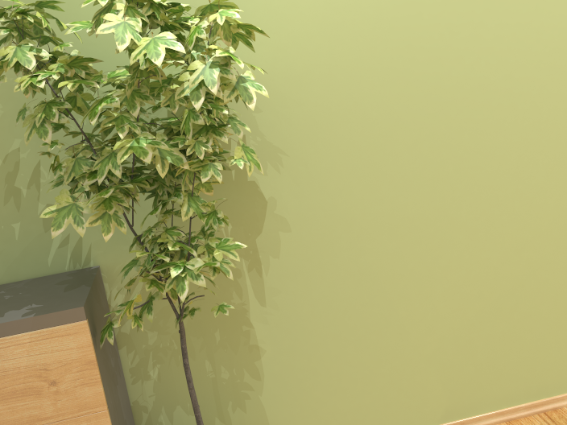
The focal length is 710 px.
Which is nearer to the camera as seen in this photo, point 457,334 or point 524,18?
point 524,18

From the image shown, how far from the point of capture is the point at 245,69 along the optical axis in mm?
2500

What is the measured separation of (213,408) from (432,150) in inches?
50.2

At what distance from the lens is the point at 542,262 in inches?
111

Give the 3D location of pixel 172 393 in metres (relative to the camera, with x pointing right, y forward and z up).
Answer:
(-0.41, 2.68, -0.67)

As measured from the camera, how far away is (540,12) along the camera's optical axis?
8.59 feet

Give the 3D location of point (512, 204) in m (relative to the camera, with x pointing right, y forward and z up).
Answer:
(0.89, 2.75, 0.03)

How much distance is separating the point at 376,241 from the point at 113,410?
1106 mm

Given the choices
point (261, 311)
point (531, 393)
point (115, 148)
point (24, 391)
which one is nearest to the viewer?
point (115, 148)

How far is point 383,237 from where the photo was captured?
269 cm

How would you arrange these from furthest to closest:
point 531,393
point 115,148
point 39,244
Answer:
1. point 531,393
2. point 39,244
3. point 115,148

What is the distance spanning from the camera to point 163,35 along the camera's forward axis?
1.88 meters

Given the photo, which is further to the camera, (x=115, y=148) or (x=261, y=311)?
(x=261, y=311)

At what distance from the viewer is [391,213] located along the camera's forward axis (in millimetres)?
2678

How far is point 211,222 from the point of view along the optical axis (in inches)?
83.6

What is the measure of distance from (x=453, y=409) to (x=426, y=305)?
18.2 inches

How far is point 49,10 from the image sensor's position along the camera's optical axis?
7.78 ft

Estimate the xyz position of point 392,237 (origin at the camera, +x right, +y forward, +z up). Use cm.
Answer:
(41, 270, -10)

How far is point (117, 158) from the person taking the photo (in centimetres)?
192

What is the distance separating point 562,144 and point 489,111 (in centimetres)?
34

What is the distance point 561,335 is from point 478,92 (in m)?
1.07

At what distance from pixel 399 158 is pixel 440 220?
298 millimetres

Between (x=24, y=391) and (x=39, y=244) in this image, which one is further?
(x=39, y=244)
